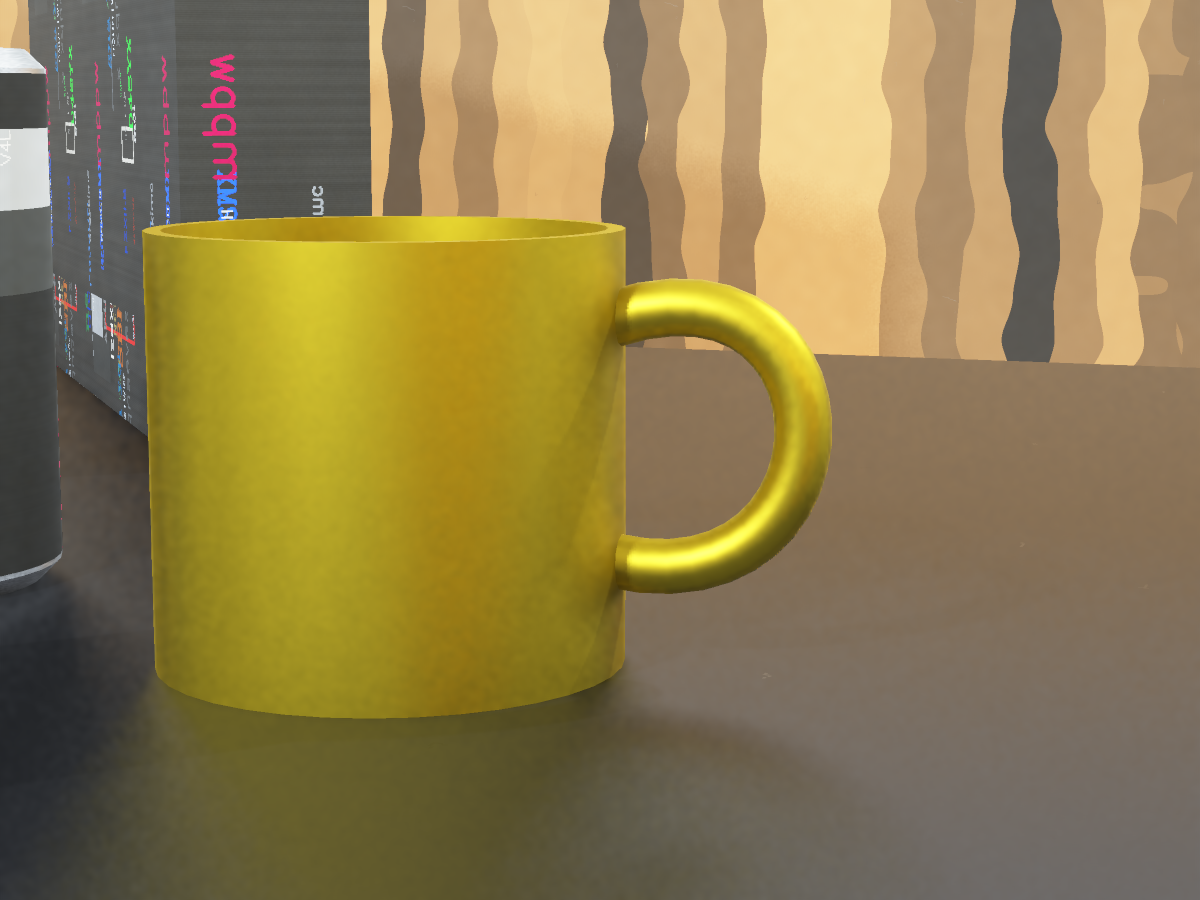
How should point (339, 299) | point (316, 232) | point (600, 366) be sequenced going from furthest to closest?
point (316, 232) → point (600, 366) → point (339, 299)

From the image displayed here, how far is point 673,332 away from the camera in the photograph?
40.5 cm

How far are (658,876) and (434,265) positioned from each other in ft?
0.374

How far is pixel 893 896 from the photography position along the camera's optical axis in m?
0.298

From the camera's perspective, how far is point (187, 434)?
0.390 metres

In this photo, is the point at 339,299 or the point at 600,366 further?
the point at 600,366

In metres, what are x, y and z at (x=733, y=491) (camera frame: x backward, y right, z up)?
(-0.603, 0.034, -0.011)

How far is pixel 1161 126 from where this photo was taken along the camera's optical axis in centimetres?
119.4

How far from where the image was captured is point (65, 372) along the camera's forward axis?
0.862 metres

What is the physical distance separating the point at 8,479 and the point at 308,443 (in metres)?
0.119

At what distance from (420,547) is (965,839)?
0.346 ft

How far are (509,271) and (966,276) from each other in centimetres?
88.5

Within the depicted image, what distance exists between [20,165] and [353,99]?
0.591 ft

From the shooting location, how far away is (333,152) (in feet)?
2.096

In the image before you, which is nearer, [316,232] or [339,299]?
[339,299]

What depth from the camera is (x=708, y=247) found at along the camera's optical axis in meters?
1.283

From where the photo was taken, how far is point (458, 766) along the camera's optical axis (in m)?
0.356

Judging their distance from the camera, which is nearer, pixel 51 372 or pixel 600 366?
pixel 600 366

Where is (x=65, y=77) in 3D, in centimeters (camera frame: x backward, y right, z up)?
(-81.7, -18.6, 12.9)

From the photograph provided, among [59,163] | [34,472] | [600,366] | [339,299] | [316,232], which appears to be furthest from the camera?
[59,163]

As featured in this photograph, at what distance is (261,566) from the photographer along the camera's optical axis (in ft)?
1.260

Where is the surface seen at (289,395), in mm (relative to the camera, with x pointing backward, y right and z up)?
(-378, -50, 9)

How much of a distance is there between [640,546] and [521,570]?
0.031 meters
